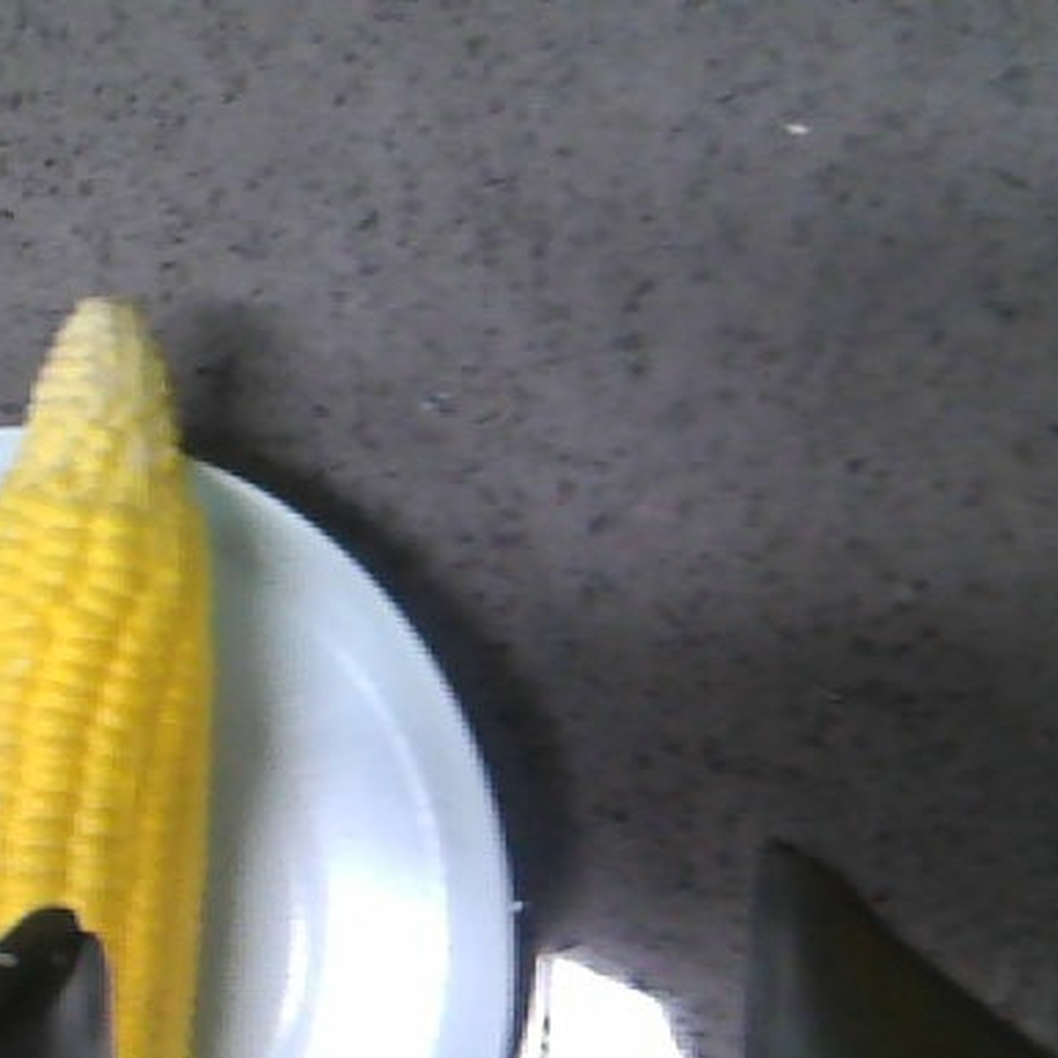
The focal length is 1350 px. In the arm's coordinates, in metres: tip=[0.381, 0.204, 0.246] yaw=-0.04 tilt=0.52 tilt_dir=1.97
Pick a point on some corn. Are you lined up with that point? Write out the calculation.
Corn: at (67, 757)
Going straight down, the gripper lands at: (608, 879)
Error right in the image ~ -0.073 m
Error up in the image ~ 0.022 m
Image right, in the arm's axes = (cos(yaw), sin(yaw)) = (cos(-0.04), sin(-0.04)) = (0.999, -0.040)
Image up, in the arm's axes = (-sin(yaw), cos(yaw)) = (0.040, 0.999)
Move = error right * image right + error up * image up = -0.073 * (0.999, -0.040) + 0.022 * (0.040, 0.999) = (-0.072, 0.025) m
Target = tip + move = (0.381, 0.204) + (-0.072, 0.025) = (0.309, 0.229) m
Distance to move = sqrt((-0.072)**2 + 0.025**2) = 0.076 m
Lined up (within 0.02 m)? 0.076 >= 0.02, so no
